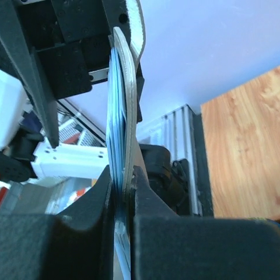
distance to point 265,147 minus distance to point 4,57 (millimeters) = 176
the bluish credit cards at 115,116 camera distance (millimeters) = 105
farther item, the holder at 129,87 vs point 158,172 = point 158,172
